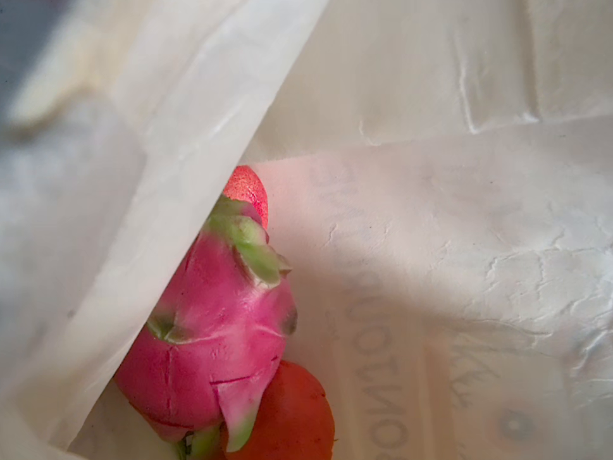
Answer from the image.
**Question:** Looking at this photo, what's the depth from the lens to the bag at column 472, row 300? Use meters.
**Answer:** 0.255 meters.

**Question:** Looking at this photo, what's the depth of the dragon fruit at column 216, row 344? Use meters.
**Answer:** 0.172 meters.

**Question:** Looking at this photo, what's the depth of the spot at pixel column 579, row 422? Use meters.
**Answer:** 0.257 meters.

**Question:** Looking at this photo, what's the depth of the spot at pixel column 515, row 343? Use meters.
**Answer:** 0.258 meters.

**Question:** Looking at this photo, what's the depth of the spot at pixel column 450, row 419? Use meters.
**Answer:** 0.276 meters.

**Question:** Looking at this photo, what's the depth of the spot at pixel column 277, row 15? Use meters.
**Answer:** 0.069 meters.

